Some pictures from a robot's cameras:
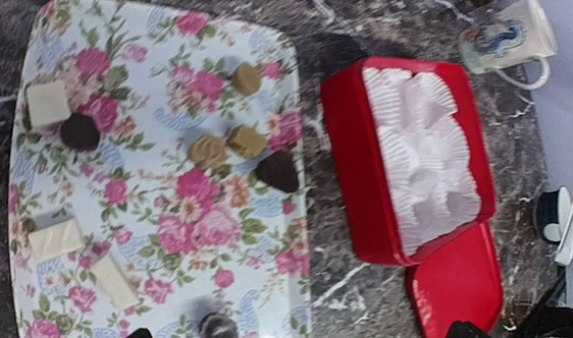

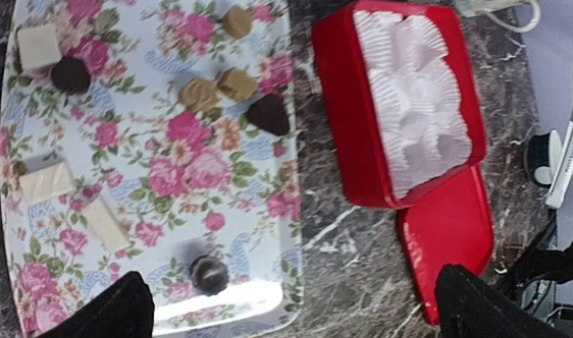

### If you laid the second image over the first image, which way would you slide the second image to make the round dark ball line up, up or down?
down

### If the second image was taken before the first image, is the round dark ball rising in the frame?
no

